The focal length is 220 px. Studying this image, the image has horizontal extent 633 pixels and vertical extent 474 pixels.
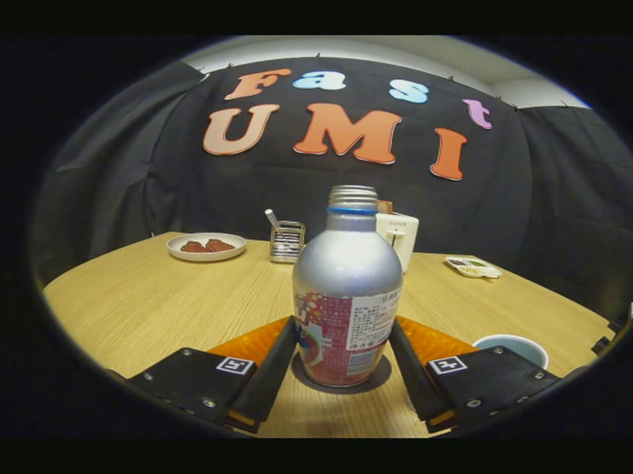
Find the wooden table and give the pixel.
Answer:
(134, 303)

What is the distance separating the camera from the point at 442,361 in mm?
68

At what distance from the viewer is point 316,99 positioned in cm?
74.9

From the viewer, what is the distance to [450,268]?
55.7 centimetres

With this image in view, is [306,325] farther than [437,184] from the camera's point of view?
No

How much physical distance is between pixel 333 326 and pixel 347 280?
3.3 cm

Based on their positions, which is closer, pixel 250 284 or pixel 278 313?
pixel 278 313

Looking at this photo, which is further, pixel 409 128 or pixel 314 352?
pixel 409 128

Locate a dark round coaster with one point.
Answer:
(380,376)

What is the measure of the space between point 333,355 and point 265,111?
100.0 centimetres

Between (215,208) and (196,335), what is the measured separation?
0.800 metres

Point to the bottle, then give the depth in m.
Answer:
[347,289], 0.102 m

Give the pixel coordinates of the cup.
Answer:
(512, 343)

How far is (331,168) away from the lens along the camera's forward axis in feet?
2.642

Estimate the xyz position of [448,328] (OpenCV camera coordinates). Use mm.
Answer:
(193, 156, 251)

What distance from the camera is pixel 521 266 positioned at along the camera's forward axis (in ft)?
2.417

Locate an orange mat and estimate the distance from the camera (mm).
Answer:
(250, 344), 105 mm

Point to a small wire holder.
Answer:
[287, 240]

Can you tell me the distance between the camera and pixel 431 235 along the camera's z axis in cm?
80.7

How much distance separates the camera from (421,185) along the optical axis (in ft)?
2.546

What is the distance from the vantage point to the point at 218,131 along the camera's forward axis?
0.808 metres

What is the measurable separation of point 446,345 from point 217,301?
307 mm

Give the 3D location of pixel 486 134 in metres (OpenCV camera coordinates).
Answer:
(0.787, -0.584, 0.668)
